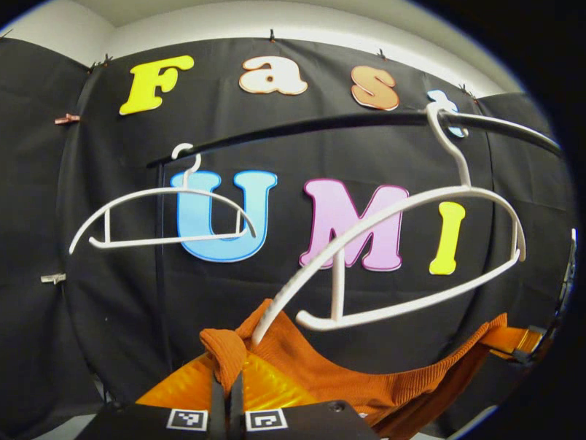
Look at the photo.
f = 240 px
Input: distance from camera to the black rail at (344, 123)?
Output: 0.228 m
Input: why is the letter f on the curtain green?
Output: the letter f is actually yellow, not green.
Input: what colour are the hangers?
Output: the hangers are white.
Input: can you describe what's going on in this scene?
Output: a gripper is holding a piece of ribbed fabric near a couple of hangers on a rail. behind them is a dark curtain decorated with big colourful letters, and a few clips are attached to it.
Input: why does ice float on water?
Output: ice floats because water expands as it freezes, making it less dense than the liquid.
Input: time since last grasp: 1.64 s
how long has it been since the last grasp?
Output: it's been 1.64 s since the last grasp.
